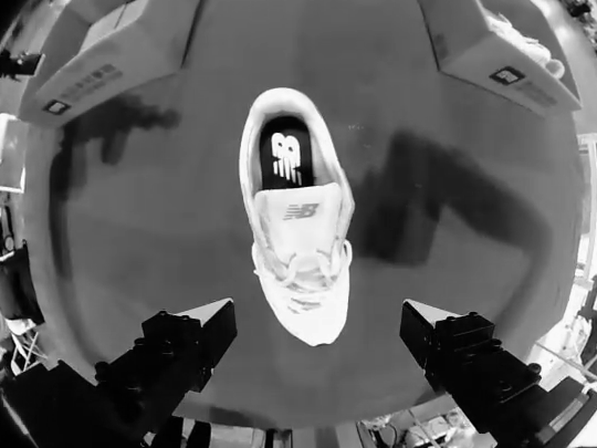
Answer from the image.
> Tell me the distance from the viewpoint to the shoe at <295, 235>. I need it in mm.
186
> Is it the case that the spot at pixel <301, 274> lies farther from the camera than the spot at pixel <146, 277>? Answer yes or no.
no
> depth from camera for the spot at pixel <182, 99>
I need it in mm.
270
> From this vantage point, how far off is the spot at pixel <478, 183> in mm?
290
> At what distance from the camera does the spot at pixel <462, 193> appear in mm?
291
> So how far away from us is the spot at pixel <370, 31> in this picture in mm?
259
